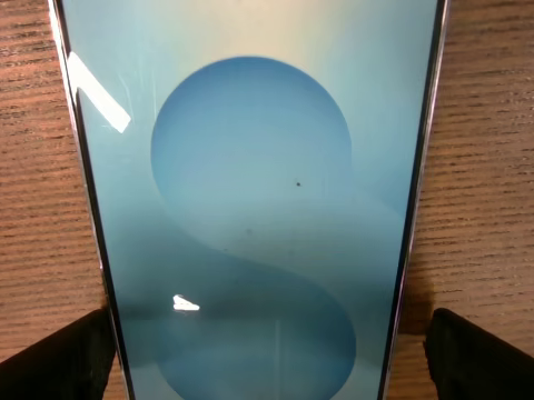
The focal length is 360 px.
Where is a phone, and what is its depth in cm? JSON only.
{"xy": [253, 101], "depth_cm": 7.4}
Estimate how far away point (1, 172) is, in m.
0.083
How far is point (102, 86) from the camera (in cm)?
7.3
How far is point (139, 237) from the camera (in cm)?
8.5
